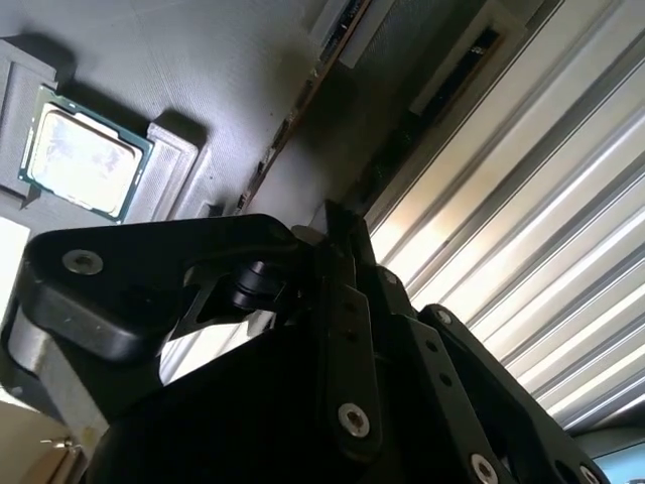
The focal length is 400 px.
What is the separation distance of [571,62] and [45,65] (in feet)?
0.577

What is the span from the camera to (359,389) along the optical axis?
69mm

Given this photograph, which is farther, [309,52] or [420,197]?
[420,197]

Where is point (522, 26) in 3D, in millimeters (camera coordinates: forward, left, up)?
(107, -54, 58)

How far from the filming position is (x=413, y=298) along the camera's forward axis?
0.197 meters

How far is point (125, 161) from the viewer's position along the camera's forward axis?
135 mm

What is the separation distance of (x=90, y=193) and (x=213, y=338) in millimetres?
97

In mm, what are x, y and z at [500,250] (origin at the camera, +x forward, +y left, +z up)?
(184, -83, -4)

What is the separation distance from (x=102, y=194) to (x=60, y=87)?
0.118 ft

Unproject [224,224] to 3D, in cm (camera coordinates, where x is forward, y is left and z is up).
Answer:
(10.0, 2.5, 0.4)

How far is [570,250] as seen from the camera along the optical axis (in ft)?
0.608

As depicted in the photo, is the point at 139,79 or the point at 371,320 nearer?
the point at 371,320

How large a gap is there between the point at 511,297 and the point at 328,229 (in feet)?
0.383

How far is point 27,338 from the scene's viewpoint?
0.069 metres

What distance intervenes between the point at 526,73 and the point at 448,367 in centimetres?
11.6

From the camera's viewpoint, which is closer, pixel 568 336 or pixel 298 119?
pixel 298 119

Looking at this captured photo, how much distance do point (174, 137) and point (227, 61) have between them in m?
0.031

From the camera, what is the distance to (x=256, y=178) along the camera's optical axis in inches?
5.90

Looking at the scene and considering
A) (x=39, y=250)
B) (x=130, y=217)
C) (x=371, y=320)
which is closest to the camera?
(x=39, y=250)

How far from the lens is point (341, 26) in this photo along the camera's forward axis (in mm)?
123

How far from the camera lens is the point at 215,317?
0.105 metres

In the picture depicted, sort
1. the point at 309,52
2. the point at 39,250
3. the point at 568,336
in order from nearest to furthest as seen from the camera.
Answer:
the point at 39,250 < the point at 309,52 < the point at 568,336

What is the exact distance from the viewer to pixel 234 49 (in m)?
0.127
